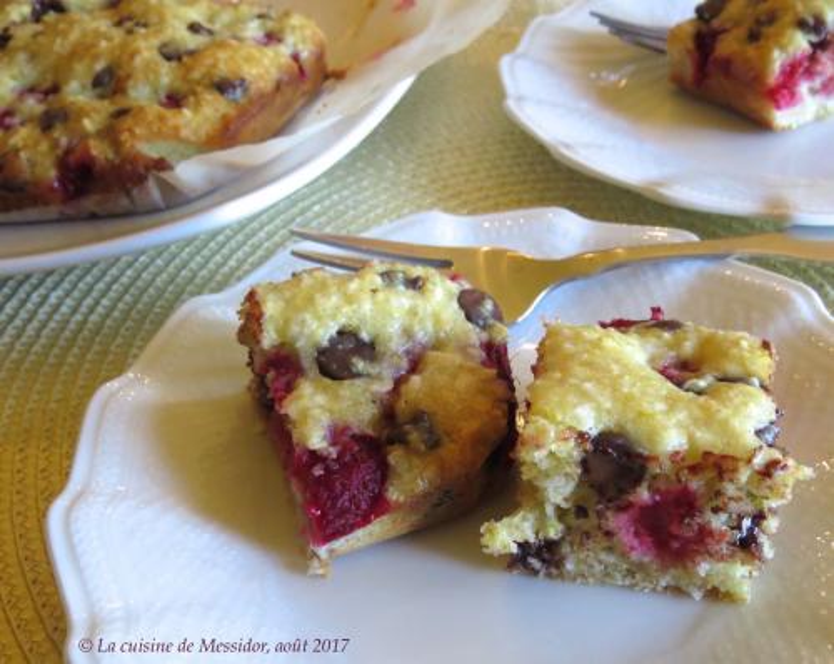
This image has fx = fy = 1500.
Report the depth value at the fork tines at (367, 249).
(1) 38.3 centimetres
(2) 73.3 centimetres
(1) 38.3 centimetres
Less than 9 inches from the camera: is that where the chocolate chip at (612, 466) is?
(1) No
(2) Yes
(1) No
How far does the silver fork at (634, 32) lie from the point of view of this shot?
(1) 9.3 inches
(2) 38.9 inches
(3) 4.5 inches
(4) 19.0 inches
(4) 19.0 inches
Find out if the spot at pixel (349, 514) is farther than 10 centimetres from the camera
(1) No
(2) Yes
(2) Yes
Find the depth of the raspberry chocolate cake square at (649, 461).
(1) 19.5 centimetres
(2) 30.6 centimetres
(2) 30.6 centimetres
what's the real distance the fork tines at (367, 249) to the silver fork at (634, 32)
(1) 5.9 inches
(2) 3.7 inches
(1) 5.9 inches
